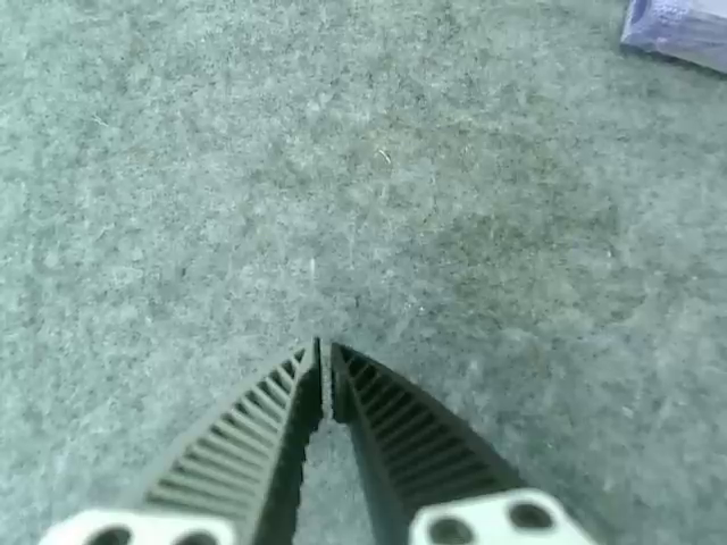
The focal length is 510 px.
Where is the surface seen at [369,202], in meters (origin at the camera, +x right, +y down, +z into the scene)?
(0.003, -0.023, 0.166)

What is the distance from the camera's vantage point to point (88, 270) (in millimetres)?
161

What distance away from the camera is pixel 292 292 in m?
0.16

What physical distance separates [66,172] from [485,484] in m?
0.16

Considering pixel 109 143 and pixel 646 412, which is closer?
pixel 646 412

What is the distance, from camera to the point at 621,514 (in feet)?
0.46

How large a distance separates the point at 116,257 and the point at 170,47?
80mm

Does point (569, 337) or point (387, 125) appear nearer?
point (569, 337)

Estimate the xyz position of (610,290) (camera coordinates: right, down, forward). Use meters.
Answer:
(0.076, 0.005, 0.156)

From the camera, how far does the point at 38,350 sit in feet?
0.51

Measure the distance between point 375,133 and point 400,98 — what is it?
0.02m

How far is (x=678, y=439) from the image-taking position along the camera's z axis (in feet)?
0.47

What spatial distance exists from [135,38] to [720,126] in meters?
0.20

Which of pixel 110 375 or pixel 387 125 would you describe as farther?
pixel 387 125

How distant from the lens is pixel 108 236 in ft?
0.54

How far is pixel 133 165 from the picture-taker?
171mm

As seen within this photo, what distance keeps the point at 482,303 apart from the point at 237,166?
91 millimetres

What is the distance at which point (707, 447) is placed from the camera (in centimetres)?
14.3

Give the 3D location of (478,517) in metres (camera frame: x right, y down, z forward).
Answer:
(0.017, 0.034, 0.073)

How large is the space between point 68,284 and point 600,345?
0.16 meters

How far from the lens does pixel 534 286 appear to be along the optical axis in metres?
0.16
